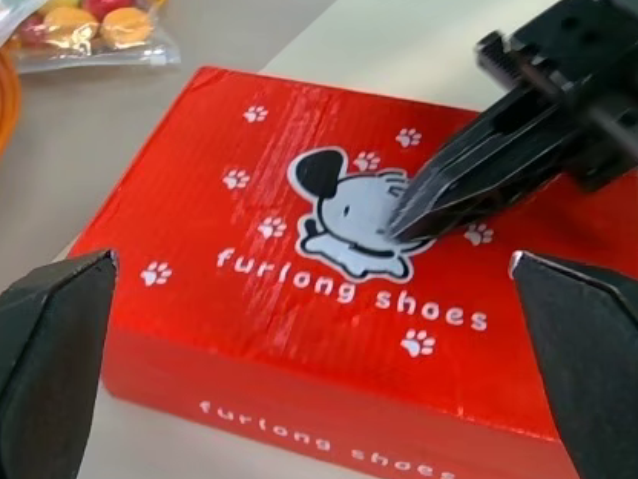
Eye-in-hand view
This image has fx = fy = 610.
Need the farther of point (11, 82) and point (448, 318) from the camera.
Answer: Point (11, 82)
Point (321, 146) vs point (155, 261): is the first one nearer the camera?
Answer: No
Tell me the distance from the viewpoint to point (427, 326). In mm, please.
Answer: 207 mm
